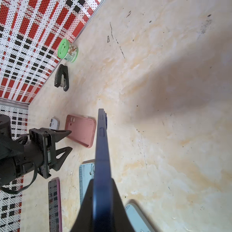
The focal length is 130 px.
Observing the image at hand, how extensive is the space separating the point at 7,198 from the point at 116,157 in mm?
743

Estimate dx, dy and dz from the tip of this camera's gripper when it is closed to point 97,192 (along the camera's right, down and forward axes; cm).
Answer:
(0.5, -1.7, -3.7)

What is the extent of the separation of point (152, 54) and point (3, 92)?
879 mm

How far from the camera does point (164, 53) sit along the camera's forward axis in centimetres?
25.6

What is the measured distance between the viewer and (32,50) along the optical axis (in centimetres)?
55.3

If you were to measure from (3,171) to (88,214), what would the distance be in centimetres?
23.7

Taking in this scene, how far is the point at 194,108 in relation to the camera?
0.21 m

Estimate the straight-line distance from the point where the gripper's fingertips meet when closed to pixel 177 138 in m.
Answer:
0.17

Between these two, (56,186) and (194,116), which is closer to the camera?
(194,116)

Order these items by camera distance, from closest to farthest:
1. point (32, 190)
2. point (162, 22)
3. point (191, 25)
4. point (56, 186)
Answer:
point (191, 25)
point (162, 22)
point (56, 186)
point (32, 190)

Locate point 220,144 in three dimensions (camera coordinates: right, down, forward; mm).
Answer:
(133, 34, 188)

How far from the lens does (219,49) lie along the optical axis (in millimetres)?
205

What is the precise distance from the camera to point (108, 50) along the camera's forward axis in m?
0.36

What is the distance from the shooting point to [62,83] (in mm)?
476

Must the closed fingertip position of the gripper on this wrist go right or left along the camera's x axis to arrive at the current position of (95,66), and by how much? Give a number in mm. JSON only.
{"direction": "left", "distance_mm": 52}

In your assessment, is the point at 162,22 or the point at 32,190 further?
the point at 32,190

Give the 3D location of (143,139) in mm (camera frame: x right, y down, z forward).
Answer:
(49, 41, 257)

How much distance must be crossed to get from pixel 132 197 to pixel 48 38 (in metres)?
0.63

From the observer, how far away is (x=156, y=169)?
23.3cm

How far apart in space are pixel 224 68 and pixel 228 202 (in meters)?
0.16

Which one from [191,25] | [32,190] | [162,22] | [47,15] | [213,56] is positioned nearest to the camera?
[213,56]

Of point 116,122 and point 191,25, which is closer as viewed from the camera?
point 191,25

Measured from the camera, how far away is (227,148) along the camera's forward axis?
18.4cm

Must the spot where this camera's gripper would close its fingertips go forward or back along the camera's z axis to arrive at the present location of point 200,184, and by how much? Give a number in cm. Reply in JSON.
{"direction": "forward", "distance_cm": 10.1}

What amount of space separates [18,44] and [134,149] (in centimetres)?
63.1

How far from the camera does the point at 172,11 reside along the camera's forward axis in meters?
0.26

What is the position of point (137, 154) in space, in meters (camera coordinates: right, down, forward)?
(0.039, 0.069, 0.259)
